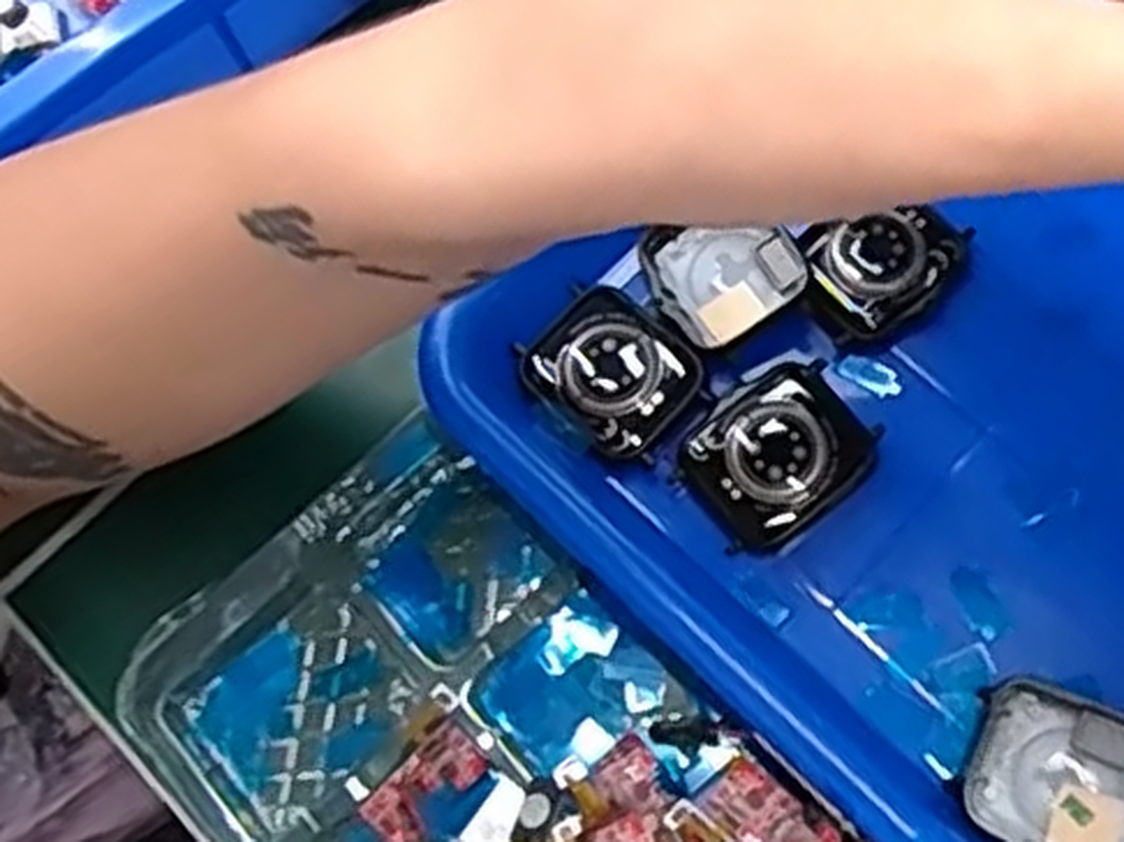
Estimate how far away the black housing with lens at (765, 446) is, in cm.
32.4
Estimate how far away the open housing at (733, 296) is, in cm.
34.3
